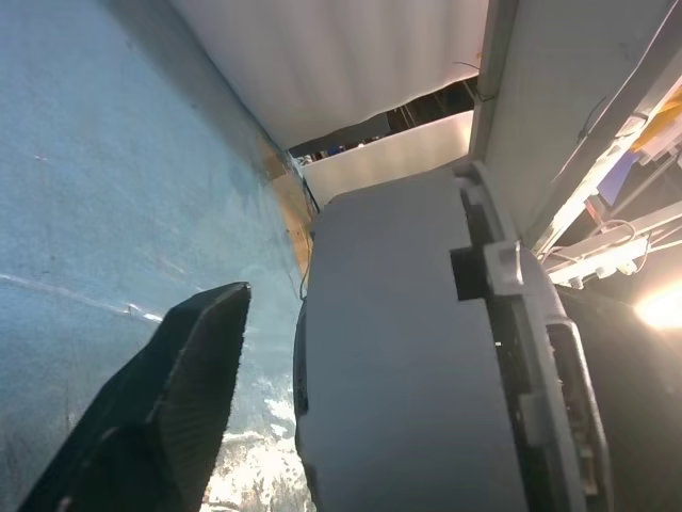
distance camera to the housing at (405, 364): 2.7 inches
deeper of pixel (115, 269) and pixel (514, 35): pixel (514, 35)
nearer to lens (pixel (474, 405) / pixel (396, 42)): pixel (474, 405)
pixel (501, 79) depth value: 26.4 inches
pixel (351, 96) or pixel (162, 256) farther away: pixel (351, 96)
